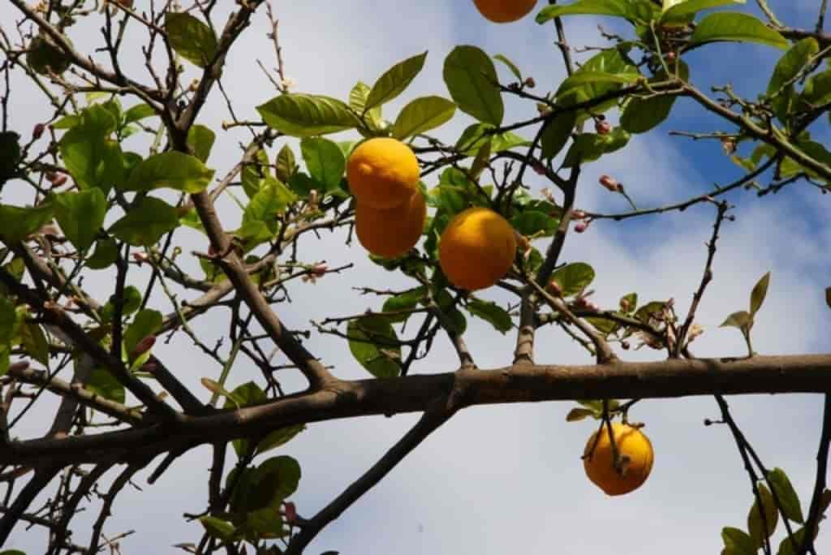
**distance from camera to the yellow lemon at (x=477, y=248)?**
4 ft

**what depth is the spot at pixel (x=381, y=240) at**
4 ft

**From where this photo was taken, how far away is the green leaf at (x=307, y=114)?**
4 ft

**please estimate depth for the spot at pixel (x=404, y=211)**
4 ft

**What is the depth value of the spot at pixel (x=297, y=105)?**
4 ft

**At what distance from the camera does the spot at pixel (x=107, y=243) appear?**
4 ft

